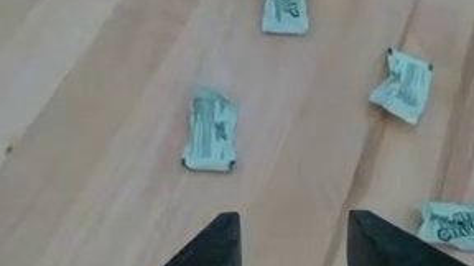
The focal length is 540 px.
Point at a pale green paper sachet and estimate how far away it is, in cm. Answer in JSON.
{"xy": [209, 153], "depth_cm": 31.4}
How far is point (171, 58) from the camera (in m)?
0.345
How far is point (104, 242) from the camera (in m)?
0.283
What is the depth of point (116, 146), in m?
0.310
